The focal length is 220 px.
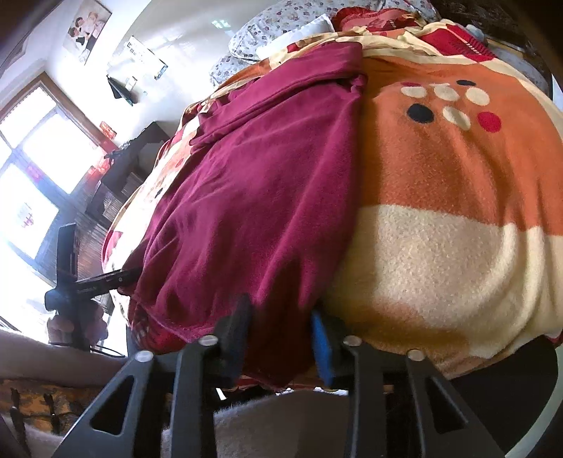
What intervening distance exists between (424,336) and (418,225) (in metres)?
0.061

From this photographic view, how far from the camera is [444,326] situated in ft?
0.261

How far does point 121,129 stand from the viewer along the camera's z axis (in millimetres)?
1699

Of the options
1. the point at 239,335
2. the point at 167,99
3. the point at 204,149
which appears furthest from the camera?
the point at 167,99

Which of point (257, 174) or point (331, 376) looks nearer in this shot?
point (331, 376)

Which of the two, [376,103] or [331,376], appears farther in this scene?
[376,103]

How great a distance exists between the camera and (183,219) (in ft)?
0.713

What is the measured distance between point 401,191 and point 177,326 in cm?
19.6

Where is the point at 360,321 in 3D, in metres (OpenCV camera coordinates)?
(0.045, 0.042, 0.105)

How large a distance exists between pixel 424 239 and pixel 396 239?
0.017 m

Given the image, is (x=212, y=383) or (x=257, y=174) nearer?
(x=212, y=383)

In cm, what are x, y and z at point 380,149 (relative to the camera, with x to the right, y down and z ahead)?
(7.8, -7.1, 13.9)

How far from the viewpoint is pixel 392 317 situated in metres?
0.096

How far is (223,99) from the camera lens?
43.6 centimetres

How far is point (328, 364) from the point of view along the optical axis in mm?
70

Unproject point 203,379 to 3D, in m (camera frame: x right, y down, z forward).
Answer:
(-0.025, 0.046, 0.059)

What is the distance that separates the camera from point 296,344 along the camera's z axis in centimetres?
10.8

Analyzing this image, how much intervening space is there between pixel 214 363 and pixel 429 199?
0.139m

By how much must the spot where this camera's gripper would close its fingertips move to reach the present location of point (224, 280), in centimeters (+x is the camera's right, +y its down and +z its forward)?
(-3.9, -1.0, 2.3)

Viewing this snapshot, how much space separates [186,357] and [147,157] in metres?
2.372

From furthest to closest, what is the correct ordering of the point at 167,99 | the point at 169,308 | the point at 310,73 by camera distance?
the point at 167,99
the point at 310,73
the point at 169,308

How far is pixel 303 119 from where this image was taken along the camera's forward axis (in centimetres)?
21.0

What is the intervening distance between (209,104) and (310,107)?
551mm

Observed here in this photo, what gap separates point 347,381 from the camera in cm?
6.5

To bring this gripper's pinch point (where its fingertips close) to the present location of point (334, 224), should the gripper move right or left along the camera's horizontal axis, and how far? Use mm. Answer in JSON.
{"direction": "right", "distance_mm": 32}

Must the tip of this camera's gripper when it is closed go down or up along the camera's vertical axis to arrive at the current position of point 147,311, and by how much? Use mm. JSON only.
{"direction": "down", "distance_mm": 33}

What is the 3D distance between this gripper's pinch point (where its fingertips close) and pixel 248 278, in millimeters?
28
